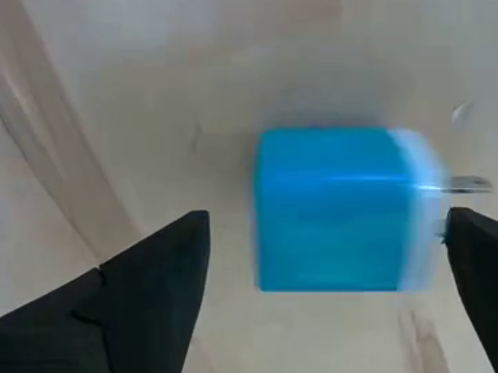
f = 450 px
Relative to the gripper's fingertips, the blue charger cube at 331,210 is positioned 3 mm left, 12 mm up and 10 mm back.
